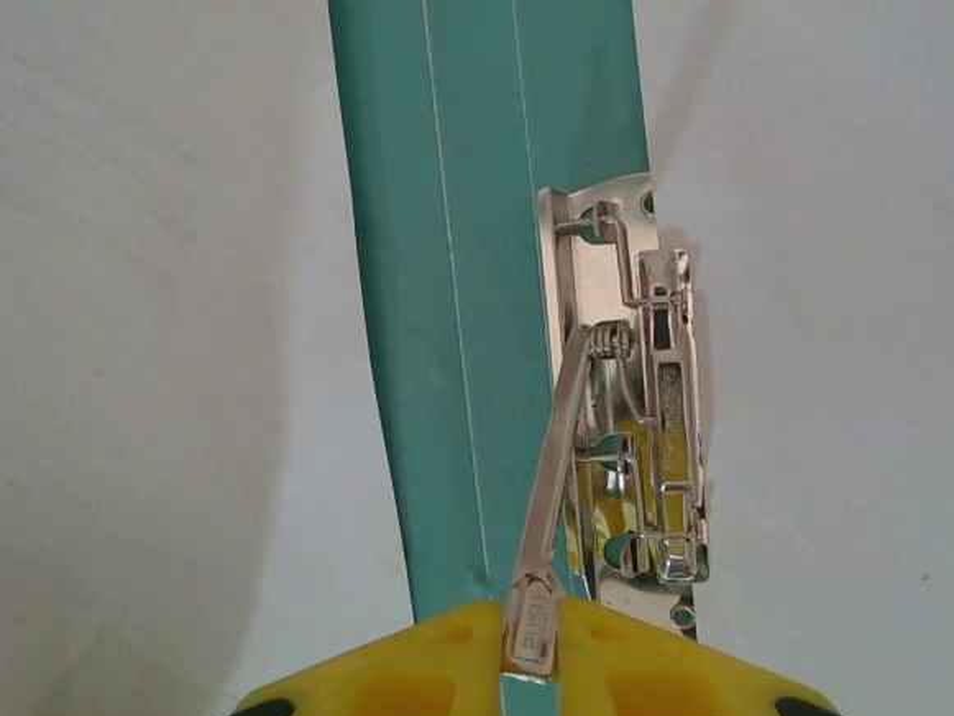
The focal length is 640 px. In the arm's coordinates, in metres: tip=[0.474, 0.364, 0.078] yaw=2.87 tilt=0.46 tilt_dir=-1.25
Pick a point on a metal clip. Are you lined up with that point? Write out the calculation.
Metal clip: at (649, 427)
Where the gripper would land: (593, 532)
Error right in the picture ≈ 0.011 m
Error up in the picture ≈ 0.024 m
Picture right, in the arm's axes = (cos(yaw), sin(yaw)) = (cos(2.87), sin(2.87)) = (-0.963, 0.268)
Picture up, in the arm's axes = (-sin(yaw), cos(yaw)) = (-0.268, -0.963)
Move = error right × picture right + error up × picture up = 0.011 × (-0.963, 0.268) + 0.024 × (-0.268, -0.963) = (-0.017, -0.020) m
New position = tip + move = (0.474, 0.364) + (-0.017, -0.020) = (0.457, 0.344) m
Length of the move = √((-0.017)² + (-0.020)²) = 0.026 m
Lined up (within 0.02 m)? 0.026 ≥ 0.02, so no
